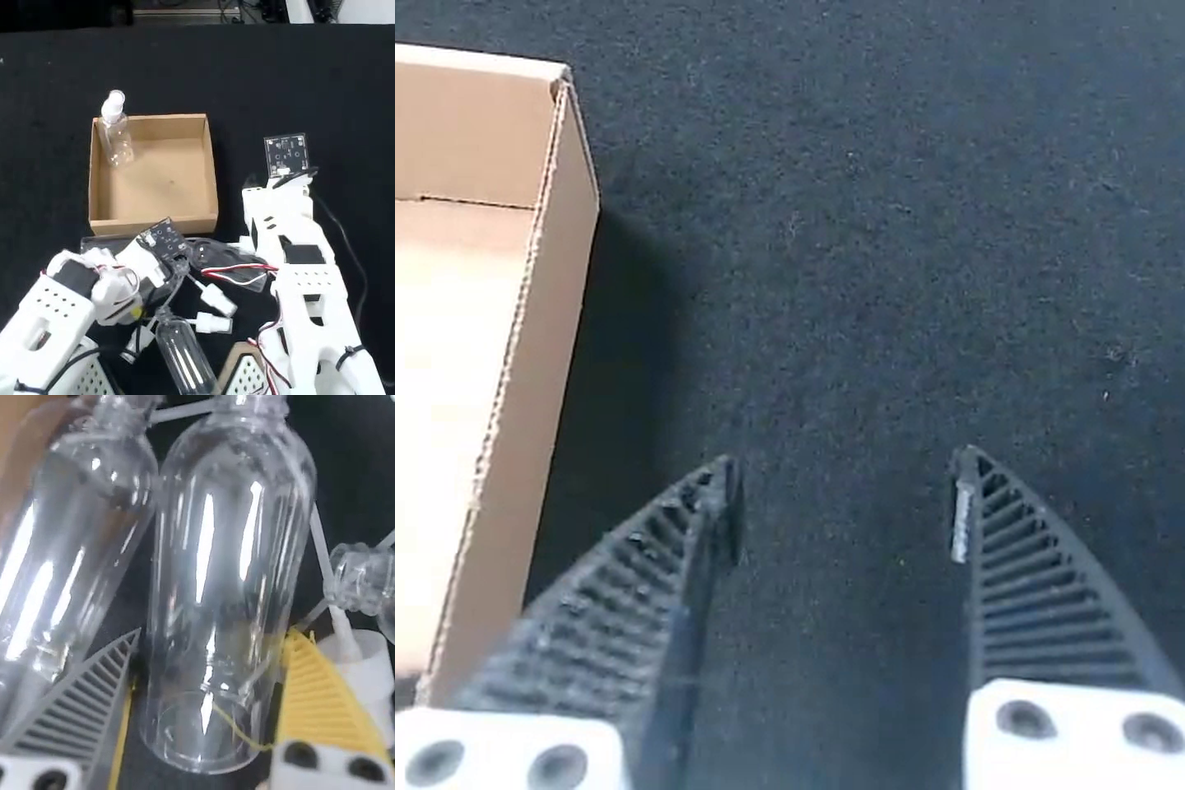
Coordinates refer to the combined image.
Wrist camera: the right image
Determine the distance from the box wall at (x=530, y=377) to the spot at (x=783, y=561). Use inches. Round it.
3 in

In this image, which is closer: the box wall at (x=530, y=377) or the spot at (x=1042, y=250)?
the box wall at (x=530, y=377)

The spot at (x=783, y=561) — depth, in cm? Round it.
18 cm

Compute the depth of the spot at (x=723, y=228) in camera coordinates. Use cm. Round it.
22 cm

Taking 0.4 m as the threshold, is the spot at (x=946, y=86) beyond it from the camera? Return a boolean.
false

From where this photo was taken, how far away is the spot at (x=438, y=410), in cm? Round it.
20 cm

